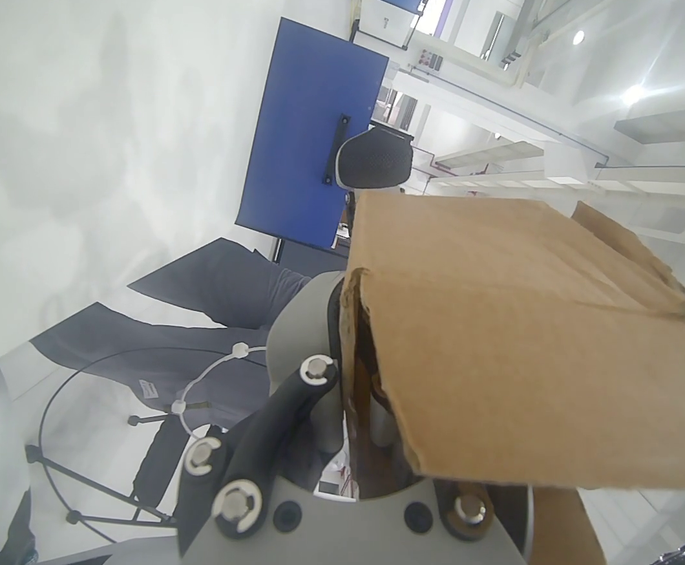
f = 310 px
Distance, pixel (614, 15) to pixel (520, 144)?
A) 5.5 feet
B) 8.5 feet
B) 8.5 feet
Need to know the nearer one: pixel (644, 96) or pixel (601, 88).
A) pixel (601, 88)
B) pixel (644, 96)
B) pixel (644, 96)
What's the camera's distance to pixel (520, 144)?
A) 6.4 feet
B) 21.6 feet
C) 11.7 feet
B) 21.6 feet
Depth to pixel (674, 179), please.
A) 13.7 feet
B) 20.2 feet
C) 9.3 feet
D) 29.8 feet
A) 13.7 feet
